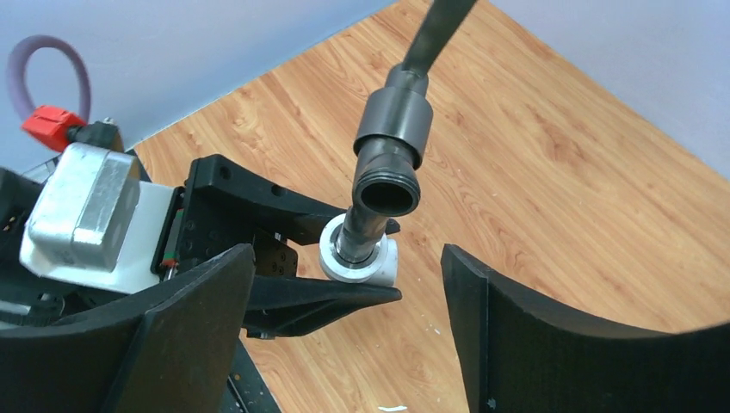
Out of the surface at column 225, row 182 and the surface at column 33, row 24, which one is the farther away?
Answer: the surface at column 33, row 24
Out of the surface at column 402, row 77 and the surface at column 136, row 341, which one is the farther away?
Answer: the surface at column 402, row 77
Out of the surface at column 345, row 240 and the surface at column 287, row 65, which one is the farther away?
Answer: the surface at column 287, row 65
